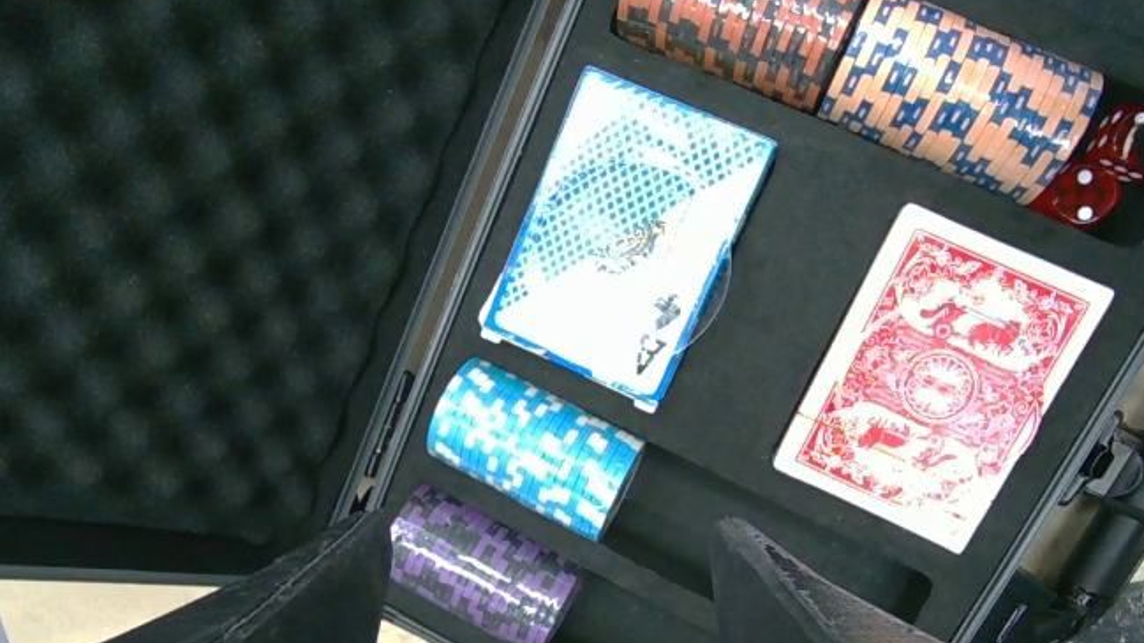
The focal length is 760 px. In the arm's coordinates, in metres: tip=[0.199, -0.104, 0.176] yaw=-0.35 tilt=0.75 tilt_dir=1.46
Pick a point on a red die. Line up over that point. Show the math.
Red die: at (1109, 148)
Going straight down, the gripper lands at: (634, 438)
Error right in the image ~ 0.141 m
Error up in the image ~ 0.093 m
Image right, in the arm's axes = (cos(yaw), sin(yaw)) = (cos(-0.35), sin(-0.35)) = (0.939, -0.343)
Image up, in the arm's axes = (-sin(yaw), cos(yaw)) = (0.343, 0.939)
Move = error right * image right + error up * image up = 0.141 * (0.939, -0.343) + 0.093 * (0.343, 0.939) = (0.164, 0.039) m
Target = tip + move = (0.199, -0.104) + (0.164, 0.039) = (0.363, -0.065) m
Distance to move = sqrt(0.164**2 + 0.039**2) = 0.169 m
Lined up before the move (within 0.02 m)? 0.169 >= 0.02, so no
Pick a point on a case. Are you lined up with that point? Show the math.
Case: at (175, 236)
Going straight down, the gripper lands at: (634, 438)
Error right in the image ~ -0.139 m
Error up in the image ~ 0.064 m
Image right, in the arm's axes = (cos(yaw), sin(yaw)) = (cos(-0.35), sin(-0.35)) = (0.939, -0.343)
Image up, in the arm's axes = (-sin(yaw), cos(yaw)) = (0.343, 0.939)
Move = error right * image right + error up * image up = -0.139 * (0.939, -0.343) + 0.064 * (0.343, 0.939) = (-0.109, 0.108) m
Target = tip + move = (0.199, -0.104) + (-0.109, 0.108) = (0.090, 0.004) m
Distance to move = sqrt((-0.109)**2 + 0.108**2) = 0.153 m
Lined up (within 0.02 m)? 0.153 >= 0.02, so no
